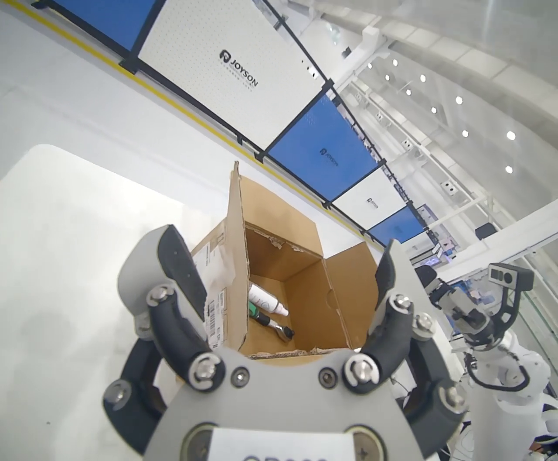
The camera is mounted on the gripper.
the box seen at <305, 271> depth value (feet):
2.0
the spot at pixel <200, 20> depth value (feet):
5.2
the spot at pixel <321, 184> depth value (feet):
10.9
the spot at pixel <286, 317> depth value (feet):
1.9
